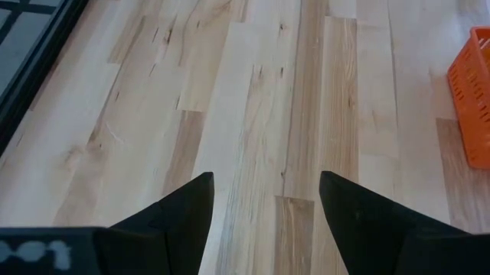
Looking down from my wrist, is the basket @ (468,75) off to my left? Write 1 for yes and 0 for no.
0
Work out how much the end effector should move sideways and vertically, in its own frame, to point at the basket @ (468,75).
right by 22.6 cm; up by 3.1 cm
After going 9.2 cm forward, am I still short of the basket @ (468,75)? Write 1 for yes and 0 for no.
1
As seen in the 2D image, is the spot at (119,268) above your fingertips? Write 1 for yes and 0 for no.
0
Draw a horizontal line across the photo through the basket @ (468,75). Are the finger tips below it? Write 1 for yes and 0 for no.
1
